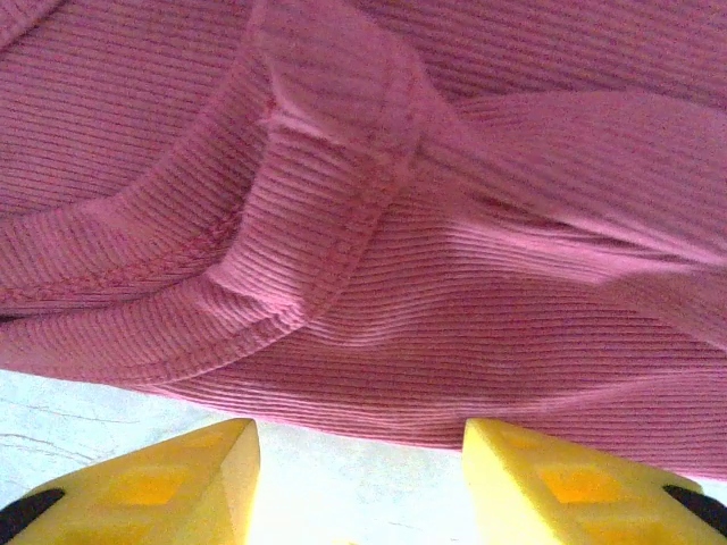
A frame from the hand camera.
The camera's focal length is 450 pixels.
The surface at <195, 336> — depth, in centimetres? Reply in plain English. In camera coordinates, the surface at <195, 336> has a depth of 9.0cm.
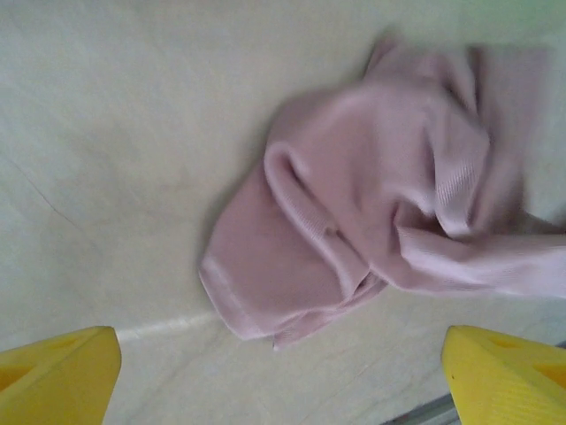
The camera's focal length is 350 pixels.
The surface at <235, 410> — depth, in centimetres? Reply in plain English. In camera coordinates, the surface at <235, 410> has a depth of 26.7cm.
